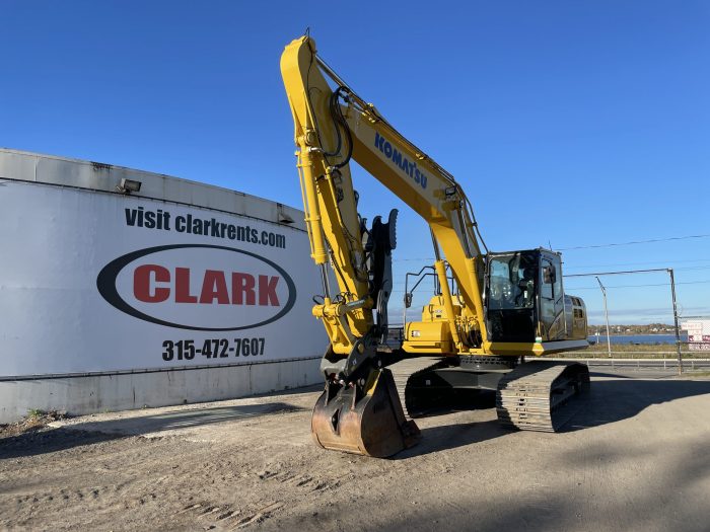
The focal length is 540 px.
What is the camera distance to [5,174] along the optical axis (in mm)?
10773

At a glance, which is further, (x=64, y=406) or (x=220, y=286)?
(x=220, y=286)

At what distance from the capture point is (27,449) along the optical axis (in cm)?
838

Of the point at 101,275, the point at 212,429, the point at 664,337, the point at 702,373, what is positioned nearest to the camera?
the point at 212,429

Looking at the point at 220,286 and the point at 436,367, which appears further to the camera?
the point at 220,286

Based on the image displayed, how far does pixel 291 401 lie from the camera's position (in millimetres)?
12570

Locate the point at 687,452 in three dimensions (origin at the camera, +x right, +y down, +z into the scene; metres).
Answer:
(4.45, 2.50, 7.21)

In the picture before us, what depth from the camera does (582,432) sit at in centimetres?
864

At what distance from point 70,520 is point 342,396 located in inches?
123

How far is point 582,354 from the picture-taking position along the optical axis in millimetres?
26766

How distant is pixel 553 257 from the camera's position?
35.7ft

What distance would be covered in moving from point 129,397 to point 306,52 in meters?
8.52

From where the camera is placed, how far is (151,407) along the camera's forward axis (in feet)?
39.3

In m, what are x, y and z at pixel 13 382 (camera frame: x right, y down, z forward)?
(-6.64, 2.27, 10.49)

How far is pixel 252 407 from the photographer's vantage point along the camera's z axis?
11.8 m

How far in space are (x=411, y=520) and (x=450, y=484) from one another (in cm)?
115

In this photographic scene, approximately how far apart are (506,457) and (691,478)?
80.8 inches

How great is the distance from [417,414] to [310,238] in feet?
16.3

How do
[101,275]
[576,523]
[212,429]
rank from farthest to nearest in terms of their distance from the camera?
1. [101,275]
2. [212,429]
3. [576,523]

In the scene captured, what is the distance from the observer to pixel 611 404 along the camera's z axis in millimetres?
11242

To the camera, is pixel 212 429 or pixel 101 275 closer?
pixel 212 429

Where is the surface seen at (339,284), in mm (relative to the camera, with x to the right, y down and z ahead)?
(-208, 242, 7137)

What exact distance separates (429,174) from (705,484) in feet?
19.2
